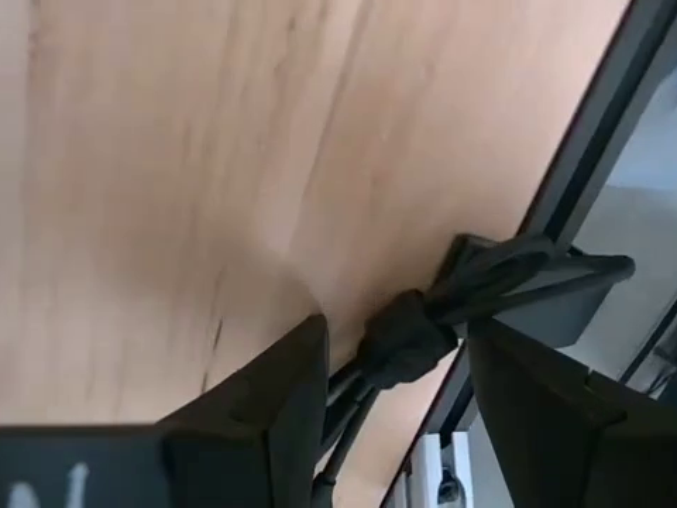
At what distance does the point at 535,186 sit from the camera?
0.11m

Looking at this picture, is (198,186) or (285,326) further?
(285,326)

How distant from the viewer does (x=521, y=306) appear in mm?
105

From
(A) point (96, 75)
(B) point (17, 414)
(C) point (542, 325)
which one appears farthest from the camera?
(C) point (542, 325)

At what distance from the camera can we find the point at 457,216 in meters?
0.10

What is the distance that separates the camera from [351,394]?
0.370ft

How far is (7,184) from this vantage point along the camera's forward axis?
7.0cm

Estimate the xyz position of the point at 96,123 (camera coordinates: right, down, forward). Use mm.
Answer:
(-36, -20, 70)

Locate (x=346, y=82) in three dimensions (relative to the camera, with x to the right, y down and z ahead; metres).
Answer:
(0.001, -0.030, 0.080)

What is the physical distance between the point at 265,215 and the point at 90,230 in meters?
0.03

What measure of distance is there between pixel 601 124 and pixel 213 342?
0.10 metres

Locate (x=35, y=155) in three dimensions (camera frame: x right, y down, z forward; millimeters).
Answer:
(-45, -15, 70)

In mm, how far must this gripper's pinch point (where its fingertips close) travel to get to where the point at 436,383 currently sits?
28

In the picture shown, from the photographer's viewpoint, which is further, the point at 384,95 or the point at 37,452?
the point at 384,95

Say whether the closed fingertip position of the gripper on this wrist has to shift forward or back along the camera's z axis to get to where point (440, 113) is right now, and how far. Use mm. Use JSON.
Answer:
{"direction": "back", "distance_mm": 20}

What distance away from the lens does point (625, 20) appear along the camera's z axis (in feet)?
0.30

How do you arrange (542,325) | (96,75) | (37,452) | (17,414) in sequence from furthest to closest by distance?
(542,325) > (17,414) > (96,75) > (37,452)

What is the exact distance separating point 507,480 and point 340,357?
0.04m

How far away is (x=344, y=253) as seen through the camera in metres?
0.10

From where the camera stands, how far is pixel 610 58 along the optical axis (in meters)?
0.10

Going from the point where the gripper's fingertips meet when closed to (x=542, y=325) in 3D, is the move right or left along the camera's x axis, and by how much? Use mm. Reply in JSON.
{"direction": "right", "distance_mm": 40}

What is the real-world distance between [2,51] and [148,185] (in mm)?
25

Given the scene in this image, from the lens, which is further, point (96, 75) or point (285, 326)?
point (285, 326)

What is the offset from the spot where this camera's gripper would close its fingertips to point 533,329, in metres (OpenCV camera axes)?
(0.037, 0.000, 0.011)

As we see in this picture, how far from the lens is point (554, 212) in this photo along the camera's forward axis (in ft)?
0.37

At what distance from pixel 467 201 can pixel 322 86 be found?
42mm

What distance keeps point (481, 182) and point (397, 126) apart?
0.085ft
